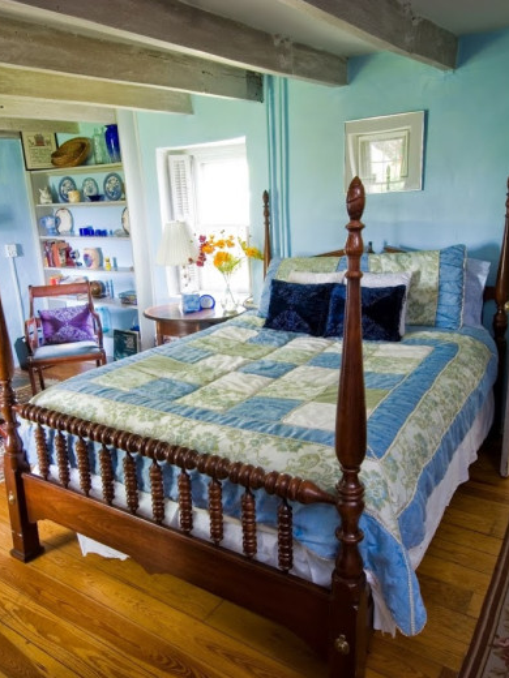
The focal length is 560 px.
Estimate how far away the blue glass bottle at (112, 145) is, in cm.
457.4
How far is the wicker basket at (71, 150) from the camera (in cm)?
479.7
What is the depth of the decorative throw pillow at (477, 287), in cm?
317.2
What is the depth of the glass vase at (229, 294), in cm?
419.1
